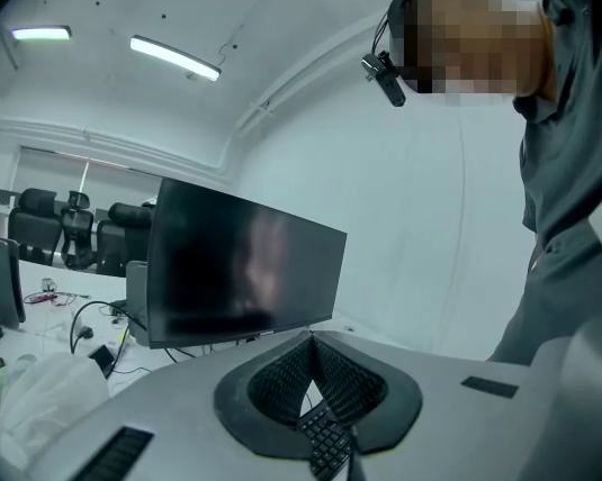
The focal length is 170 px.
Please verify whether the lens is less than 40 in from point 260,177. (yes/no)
no

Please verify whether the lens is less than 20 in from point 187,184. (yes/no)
yes

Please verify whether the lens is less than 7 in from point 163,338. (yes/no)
no

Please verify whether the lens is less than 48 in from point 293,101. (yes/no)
no

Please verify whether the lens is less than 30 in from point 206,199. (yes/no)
yes

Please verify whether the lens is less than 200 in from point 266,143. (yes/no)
yes

